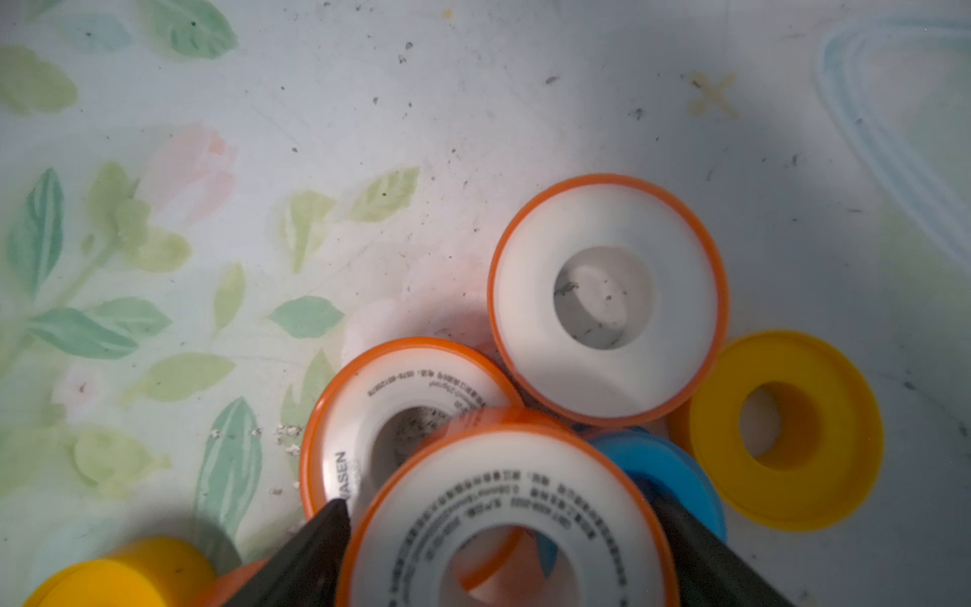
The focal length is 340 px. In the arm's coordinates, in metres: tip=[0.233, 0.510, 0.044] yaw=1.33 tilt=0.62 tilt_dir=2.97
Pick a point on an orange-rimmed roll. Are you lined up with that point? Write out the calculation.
Orange-rimmed roll: at (412, 382)
Going straight down, the gripper lands at: (495, 479)
Offset right in the image ≈ -0.024 m
Offset up in the image ≈ 0.032 m
Image right, in the arm's axes = (cos(yaw), sin(yaw)) = (cos(1.33), sin(1.33)) = (0.238, 0.971)
Image up, in the arm's axes = (-sin(yaw), cos(yaw)) = (-0.971, 0.238)
Move = offset right · image right + offset up · image up = -0.024 · (0.238, 0.971) + 0.032 · (-0.971, 0.238) = (-0.037, -0.016) m
Goal = tip + move = (0.233, 0.510) + (-0.037, -0.016) = (0.196, 0.494) m
Length of the move = √((-0.037)² + (-0.016)²) = 0.040 m
Lined up (within 0.02 m)? 0.040 ≥ 0.02, so no
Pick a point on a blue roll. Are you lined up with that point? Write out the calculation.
Blue roll: at (652, 460)
Going straight down, the gripper lands at: (495, 479)
Offset right in the image ≈ 0.047 m
Offset up in the image ≈ 0.013 m
Image right, in the arm's axes = (cos(yaw), sin(yaw)) = (cos(1.33), sin(1.33)) = (0.238, 0.971)
Image up, in the arm's axes = (-sin(yaw), cos(yaw)) = (-0.971, 0.238)
Move = offset right · image right + offset up · image up = 0.047 · (0.238, 0.971) + 0.013 · (-0.971, 0.238) = (-0.001, 0.049) m
Goal = tip + move = (0.233, 0.510) + (-0.001, 0.049) = (0.232, 0.559) m
Length of the move = √((-0.001)² + 0.049²) = 0.049 m
Lined up (within 0.02 m)? 0.049 ≥ 0.02, so no
